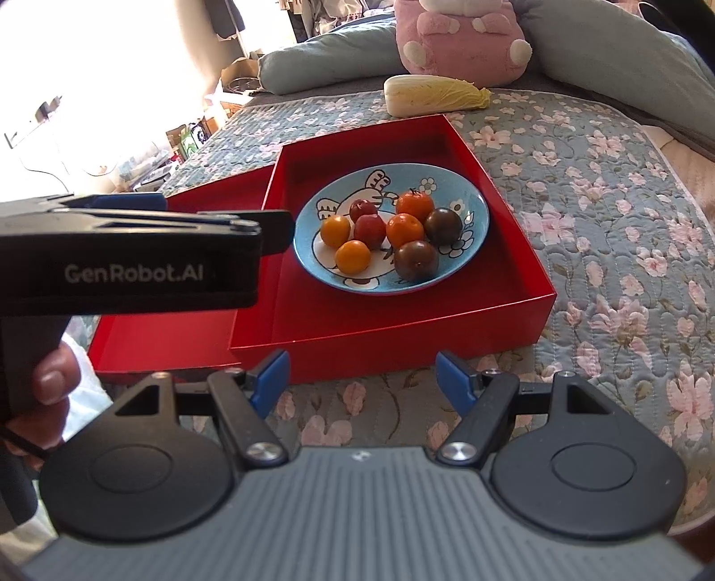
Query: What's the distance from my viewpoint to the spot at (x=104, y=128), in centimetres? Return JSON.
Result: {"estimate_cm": 108.5}
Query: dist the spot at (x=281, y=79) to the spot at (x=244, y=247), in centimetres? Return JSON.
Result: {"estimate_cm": 91.5}
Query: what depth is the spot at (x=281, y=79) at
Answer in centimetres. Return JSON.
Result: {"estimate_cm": 80.2}
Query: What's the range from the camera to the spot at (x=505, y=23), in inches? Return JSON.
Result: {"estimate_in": 20.5}
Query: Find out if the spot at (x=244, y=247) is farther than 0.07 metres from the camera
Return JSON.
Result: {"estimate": true}
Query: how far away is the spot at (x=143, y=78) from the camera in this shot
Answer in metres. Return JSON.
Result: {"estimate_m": 1.247}
